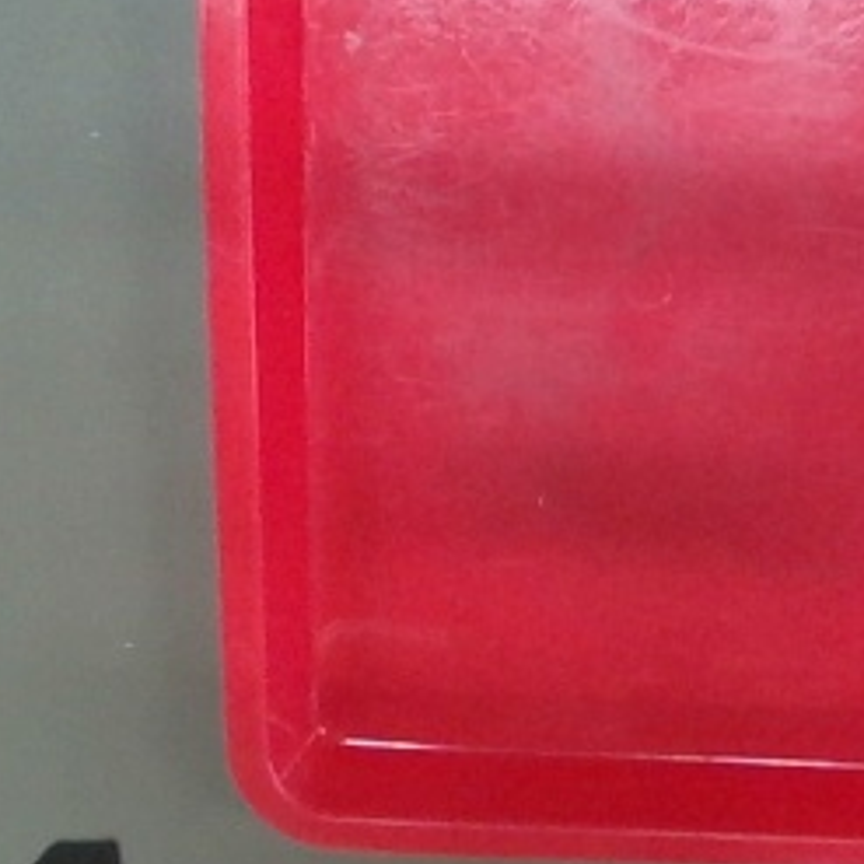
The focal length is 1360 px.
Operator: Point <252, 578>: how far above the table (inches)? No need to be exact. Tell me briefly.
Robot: It's 1 inch up.
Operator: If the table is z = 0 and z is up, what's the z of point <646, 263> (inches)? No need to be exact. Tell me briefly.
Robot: Its height is 0 inches.
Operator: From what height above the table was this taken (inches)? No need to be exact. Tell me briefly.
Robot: The camera is at 17 inches.
